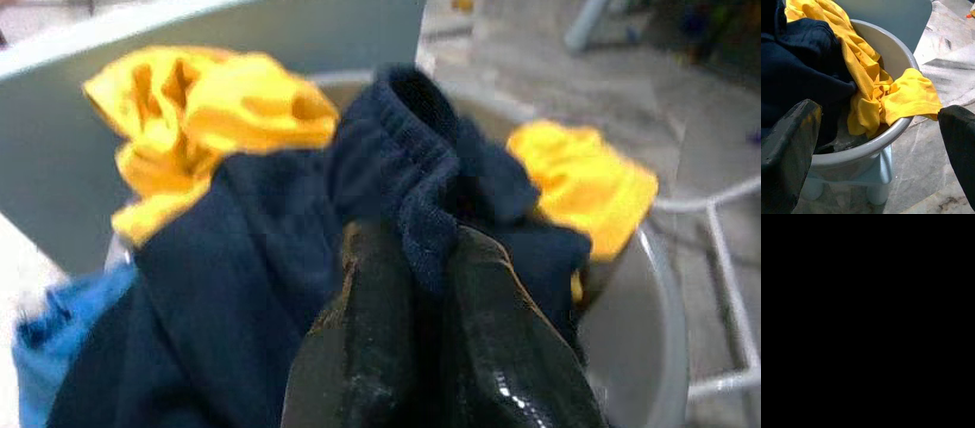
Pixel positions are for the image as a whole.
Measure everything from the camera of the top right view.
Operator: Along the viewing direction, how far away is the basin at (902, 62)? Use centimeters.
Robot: 35.5 cm.
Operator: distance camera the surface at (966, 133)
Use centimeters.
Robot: It's about 7.6 cm away.
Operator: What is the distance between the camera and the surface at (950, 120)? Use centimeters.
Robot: Roughly 9.0 cm from the viewpoint.
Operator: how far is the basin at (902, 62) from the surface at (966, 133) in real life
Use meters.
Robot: The distance is about 0.297 m.
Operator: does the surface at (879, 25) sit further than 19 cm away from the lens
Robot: Yes.
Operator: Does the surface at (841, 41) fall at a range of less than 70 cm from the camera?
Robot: Yes.
